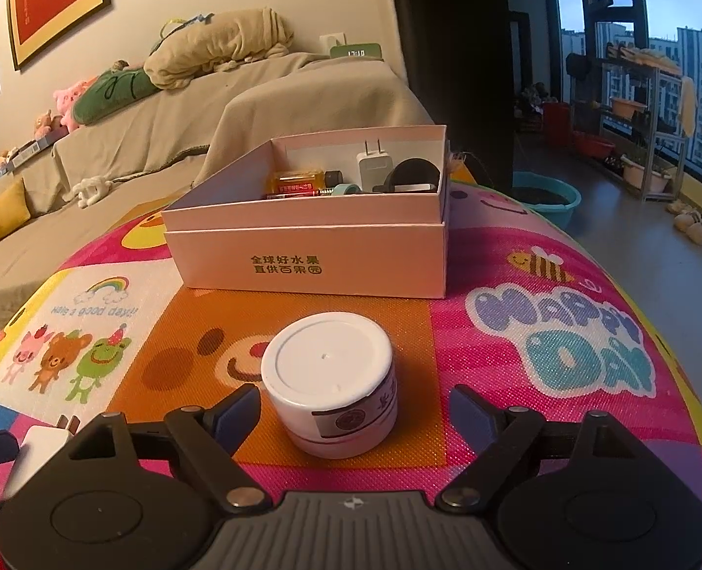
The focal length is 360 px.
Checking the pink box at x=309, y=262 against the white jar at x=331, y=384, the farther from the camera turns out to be the pink box.
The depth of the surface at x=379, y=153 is 35 centimeters.
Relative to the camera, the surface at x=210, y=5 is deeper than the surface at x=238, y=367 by 79 centimeters.
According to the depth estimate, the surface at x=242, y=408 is 11 centimeters from the camera.
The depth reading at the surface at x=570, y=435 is 8 centimeters.
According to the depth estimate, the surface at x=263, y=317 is 23 centimeters from the camera.
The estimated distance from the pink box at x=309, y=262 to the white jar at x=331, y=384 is 11 centimeters.
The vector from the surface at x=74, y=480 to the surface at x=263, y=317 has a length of 19 centimeters.
